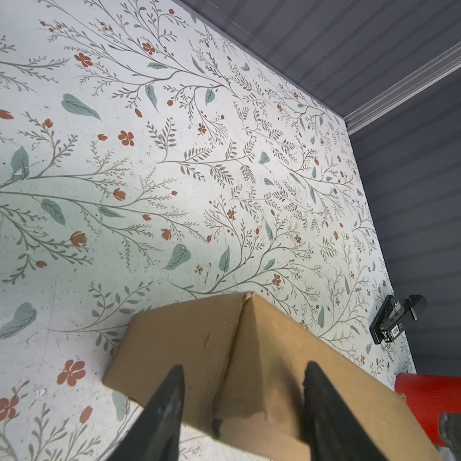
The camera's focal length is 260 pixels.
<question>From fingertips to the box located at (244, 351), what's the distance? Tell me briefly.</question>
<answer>About 1.4 centimetres from the box located at (244, 351).</answer>
